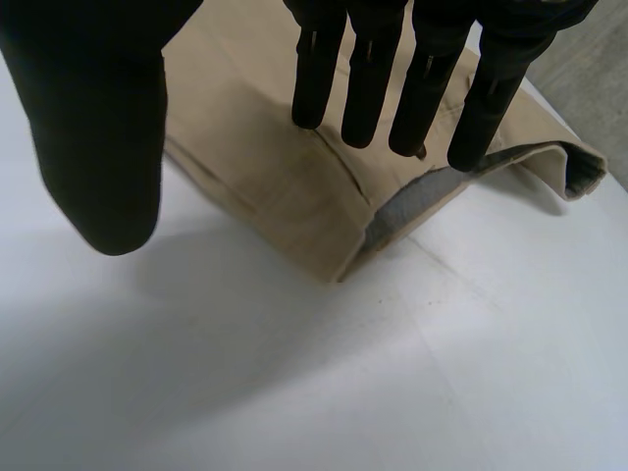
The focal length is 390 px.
Which sits further from the lens, the point at <261, 368> or the point at <289, 217>?
Answer:
point at <289, 217>
Of the two, the point at <522, 354> and the point at <574, 46>, which one is farther back?
Answer:
point at <574, 46>
I'm trying to tell which is farther from the camera, the point at <591, 101> or the point at <584, 355>.
Answer:
point at <591, 101>
For this image, determine the depth of the point at <485, 434>. In inches, please. Number only.
Answer:
7
distance from the point at <289, 217> to the point at <485, 434>? In inches, please. Number only.
Answer:
5
